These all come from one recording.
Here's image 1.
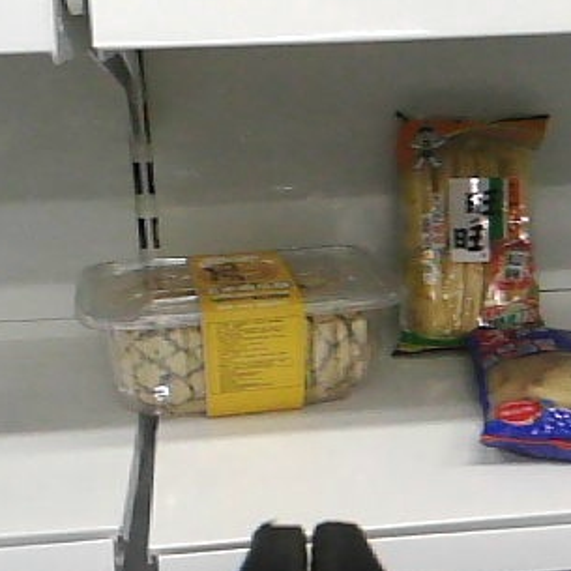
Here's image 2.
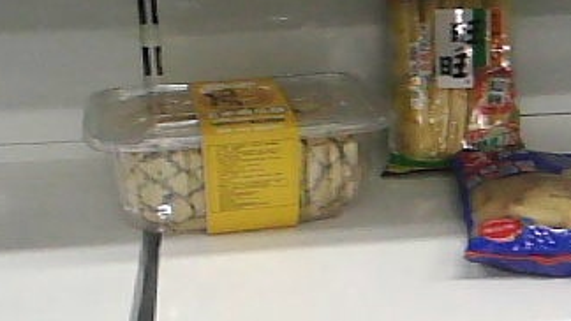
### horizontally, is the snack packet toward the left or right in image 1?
right

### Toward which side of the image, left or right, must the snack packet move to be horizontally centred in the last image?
left

